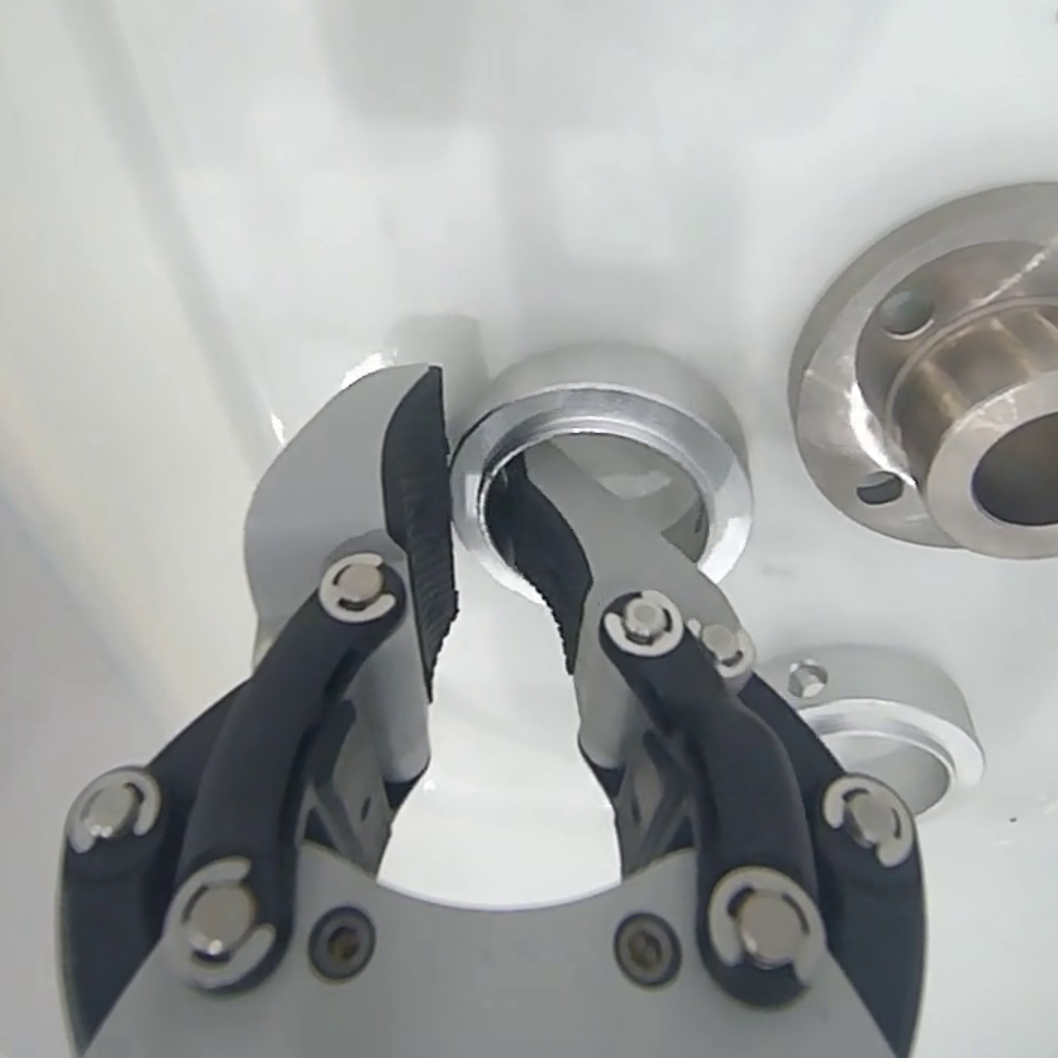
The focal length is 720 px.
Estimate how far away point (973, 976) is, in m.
0.21
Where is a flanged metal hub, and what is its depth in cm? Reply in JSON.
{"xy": [1015, 376], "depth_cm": 8.2}
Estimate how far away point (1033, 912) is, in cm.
18.6
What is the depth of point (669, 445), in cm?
10.9
